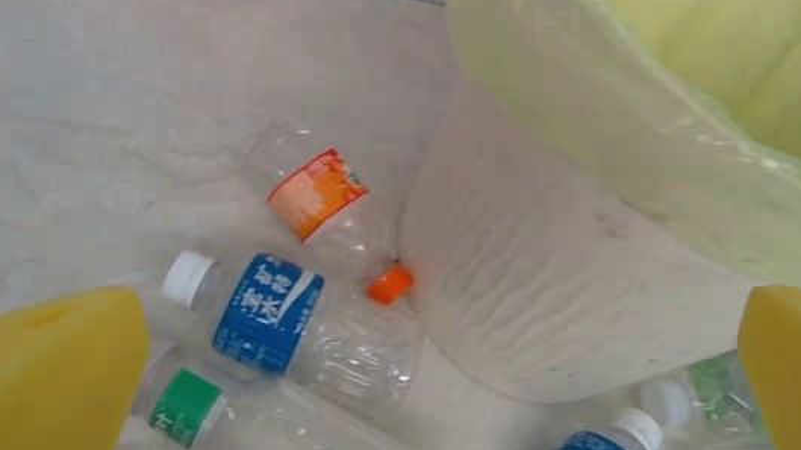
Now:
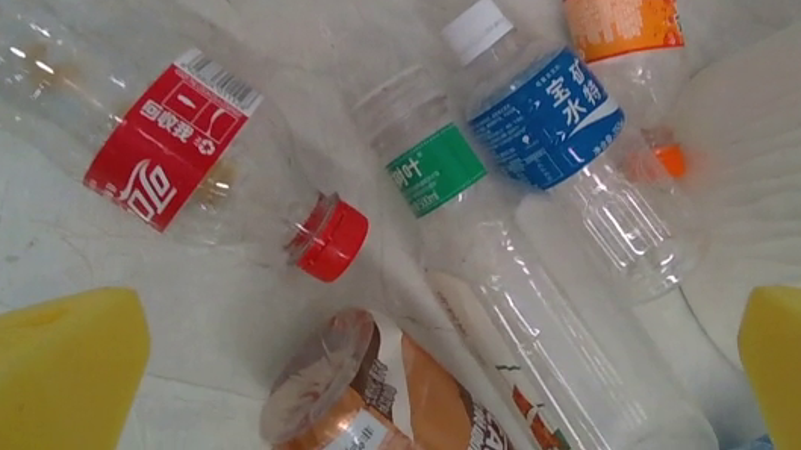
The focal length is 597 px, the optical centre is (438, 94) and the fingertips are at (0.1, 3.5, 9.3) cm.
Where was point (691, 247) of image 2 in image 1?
[407, 349]
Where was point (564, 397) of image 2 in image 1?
out of view
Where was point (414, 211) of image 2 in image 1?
[184, 446]
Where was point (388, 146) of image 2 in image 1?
[142, 410]
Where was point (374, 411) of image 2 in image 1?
out of view
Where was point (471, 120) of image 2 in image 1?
[213, 346]
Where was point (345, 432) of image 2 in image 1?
out of view
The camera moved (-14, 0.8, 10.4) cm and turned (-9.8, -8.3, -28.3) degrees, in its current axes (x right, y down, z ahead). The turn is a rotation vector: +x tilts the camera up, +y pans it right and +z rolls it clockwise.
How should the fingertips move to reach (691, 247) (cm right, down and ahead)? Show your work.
Match in image 1: (407, 349)
Lens distortion: small
Without the rotation = (407, 349) rotated by (9.8, 8.3, 28.3) degrees = (403, 216)
Disparity in x = 403 - 691 = -288 px
Pixels from centre = 403 - 438 = -35 px
Depth = (focal length · move right - pixels from centre · move ahead) / disparity = (597 · (-14) - (-35) · 10.4) / (-288) = (-8358 - (-364)) / (-288) = -7994 / (-288) = 27.8 cm
Right of the camera = (x - centre x) · depth / focal length = (691 - 438) · 27.8 / 597 = 11.8 cm
Down from the camera = (y - centre y) · depth / focal length = (247 - 94) · 27.8 / 597 = 7.1 cm
From the fingertips = (right, down, depth) - fingertips = (11.8, 7.1, 27.8) - (0.1, 3.5, 9.3) = (11.7, 3.6, 18.5) cm
Is that point where the fingertips would close? no
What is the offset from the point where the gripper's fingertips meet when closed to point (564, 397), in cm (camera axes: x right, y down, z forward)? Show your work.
Match in image 1: out of view, so can't triangulate
Estimated depth ≈ 22.6 cm
Right of the camera = (x - centre x) · depth / focal length = (564 - 438) · 22.6 / 597 = 4.8 cm
Down from the camera = (y - centre y) · depth / focal length = (397 - 94) · 22.6 / 597 = 11.5 cm
From the fingertips = (right, down, depth) - fingertips = (4.8, 11.5, 22.6) - (0.1, 3.5, 9.3) = (4.7, 8.0, 13.3) cm
Is that point where the fingertips would close? no
